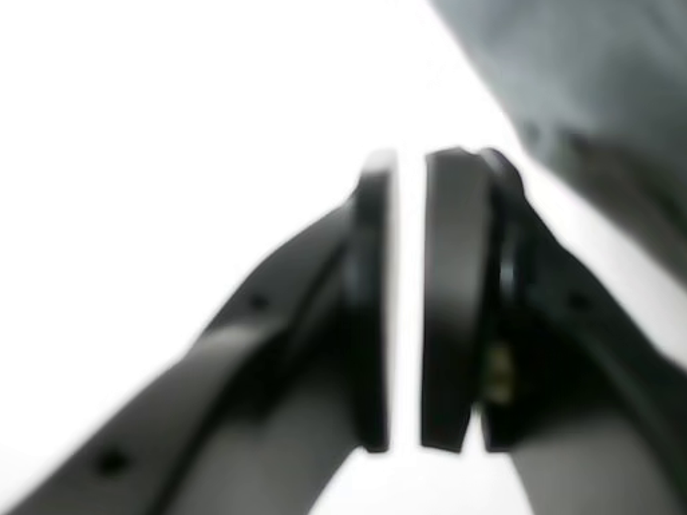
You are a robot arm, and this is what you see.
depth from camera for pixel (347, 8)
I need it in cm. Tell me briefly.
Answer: Measured from the camera, pixel (347, 8) is 16.3 cm away.
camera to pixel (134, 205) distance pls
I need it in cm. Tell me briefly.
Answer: Pixel (134, 205) appears at a camera distance of 21.3 cm.
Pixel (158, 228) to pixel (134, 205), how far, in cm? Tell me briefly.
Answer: The direct distance between pixel (158, 228) and pixel (134, 205) works out to 1.0 cm.
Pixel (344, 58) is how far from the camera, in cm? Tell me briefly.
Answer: In camera coordinates, pixel (344, 58) has a depth of 16.7 cm.
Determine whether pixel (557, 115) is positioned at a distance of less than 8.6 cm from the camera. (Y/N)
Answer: N
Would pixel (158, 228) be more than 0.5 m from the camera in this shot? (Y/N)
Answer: N
